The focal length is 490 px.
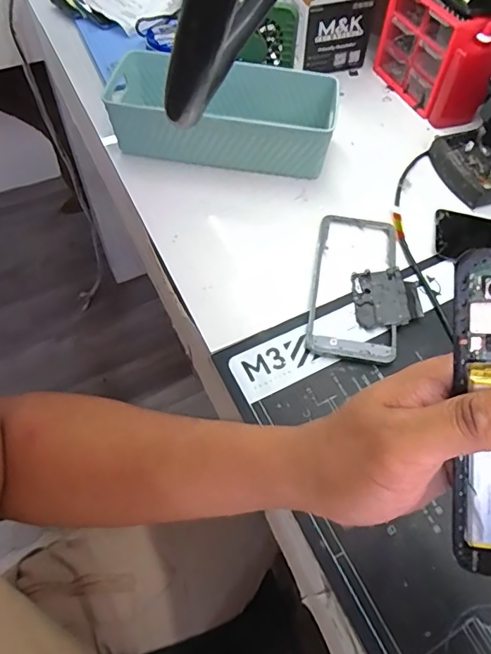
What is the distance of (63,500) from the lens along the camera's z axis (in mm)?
340

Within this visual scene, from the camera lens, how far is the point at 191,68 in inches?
7.35

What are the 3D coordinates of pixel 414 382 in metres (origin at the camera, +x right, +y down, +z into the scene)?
(0.077, 0.025, 0.224)

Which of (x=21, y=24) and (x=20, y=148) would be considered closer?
(x=21, y=24)

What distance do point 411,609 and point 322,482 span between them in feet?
0.506

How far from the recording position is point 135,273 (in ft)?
4.440

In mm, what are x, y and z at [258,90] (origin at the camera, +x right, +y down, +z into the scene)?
(14, -260, 515)

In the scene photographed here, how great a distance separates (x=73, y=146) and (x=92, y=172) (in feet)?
0.200

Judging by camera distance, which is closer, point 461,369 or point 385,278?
point 461,369

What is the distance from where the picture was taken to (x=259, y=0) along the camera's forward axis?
31.8 centimetres

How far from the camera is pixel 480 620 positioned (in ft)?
1.069

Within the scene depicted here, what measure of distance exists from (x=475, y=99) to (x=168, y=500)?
1.832 feet

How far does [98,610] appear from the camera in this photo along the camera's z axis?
483mm

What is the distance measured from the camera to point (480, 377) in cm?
20.9

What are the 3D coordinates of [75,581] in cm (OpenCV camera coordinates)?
(-16.0, 23.8, 50.0)

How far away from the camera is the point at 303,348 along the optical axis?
1.379ft

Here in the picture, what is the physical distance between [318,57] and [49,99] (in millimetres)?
526

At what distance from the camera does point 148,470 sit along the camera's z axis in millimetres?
301

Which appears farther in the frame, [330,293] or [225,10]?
[330,293]

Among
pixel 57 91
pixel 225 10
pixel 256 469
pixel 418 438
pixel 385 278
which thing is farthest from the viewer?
pixel 57 91

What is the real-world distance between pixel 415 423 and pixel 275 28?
1.657 feet

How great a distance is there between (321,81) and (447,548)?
45.7 cm

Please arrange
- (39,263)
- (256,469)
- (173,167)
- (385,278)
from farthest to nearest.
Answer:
(39,263) > (173,167) > (385,278) > (256,469)
